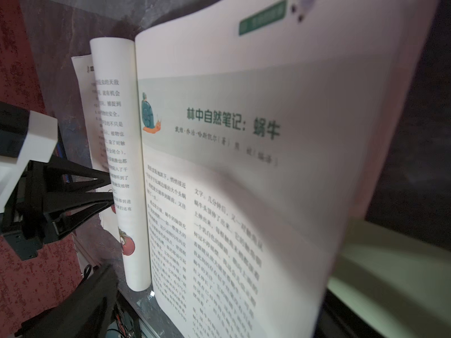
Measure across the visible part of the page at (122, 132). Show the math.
Physical span ≈ 25.9 cm
Edges: (111, 37), (141, 290)
Apparent span = √((141 − 111)² + (290 − 37)²) = 255 px
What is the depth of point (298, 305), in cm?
8.3
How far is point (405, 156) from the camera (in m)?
0.076
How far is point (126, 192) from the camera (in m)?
0.197
